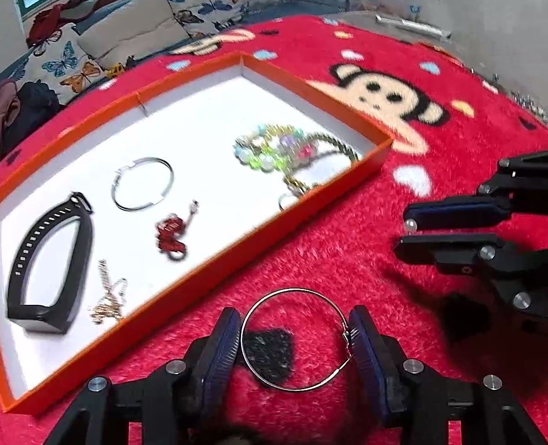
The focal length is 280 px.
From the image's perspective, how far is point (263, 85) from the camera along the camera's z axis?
25.7 cm

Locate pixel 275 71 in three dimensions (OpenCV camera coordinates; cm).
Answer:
(-0.1, -14.1, 23.4)

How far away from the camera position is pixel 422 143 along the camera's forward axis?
0.215m

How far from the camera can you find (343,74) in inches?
11.03

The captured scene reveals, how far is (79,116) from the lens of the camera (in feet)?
0.871

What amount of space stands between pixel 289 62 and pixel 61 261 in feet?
1.018

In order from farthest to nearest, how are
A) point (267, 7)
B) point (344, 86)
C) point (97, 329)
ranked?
point (267, 7), point (344, 86), point (97, 329)

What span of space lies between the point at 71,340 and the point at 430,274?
0.722 ft

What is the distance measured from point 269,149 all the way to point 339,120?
64 millimetres

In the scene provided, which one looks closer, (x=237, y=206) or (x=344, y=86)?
(x=237, y=206)

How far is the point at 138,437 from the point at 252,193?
16.0 centimetres

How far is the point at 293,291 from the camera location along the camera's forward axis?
5.68 inches

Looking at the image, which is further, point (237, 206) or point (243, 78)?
point (243, 78)

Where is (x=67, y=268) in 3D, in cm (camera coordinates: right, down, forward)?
(-12.1, 2.4, 12.8)

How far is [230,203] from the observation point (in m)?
0.175

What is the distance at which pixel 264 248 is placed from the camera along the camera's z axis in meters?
0.152

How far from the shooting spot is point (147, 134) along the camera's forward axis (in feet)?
0.722

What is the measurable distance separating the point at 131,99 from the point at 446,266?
0.272 meters

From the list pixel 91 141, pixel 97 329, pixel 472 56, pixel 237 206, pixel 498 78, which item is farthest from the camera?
pixel 472 56

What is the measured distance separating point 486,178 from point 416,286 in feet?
0.450

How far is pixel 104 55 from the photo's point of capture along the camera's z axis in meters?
1.145

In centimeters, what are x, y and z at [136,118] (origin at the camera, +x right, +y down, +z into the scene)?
(-13.1, -10.0, 22.9)

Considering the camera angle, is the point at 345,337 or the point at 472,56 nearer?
the point at 345,337
